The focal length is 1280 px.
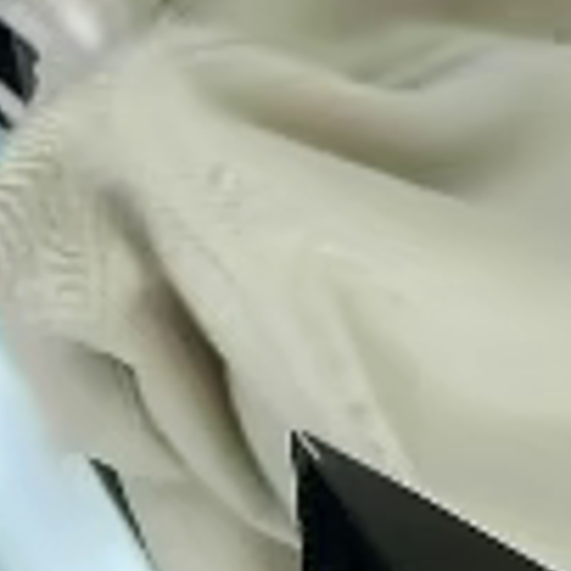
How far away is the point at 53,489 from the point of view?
1.784 ft

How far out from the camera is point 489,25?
47.4cm

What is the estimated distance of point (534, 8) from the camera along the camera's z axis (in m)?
0.472

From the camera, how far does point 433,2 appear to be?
473 mm

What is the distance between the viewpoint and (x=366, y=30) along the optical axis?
1.564ft
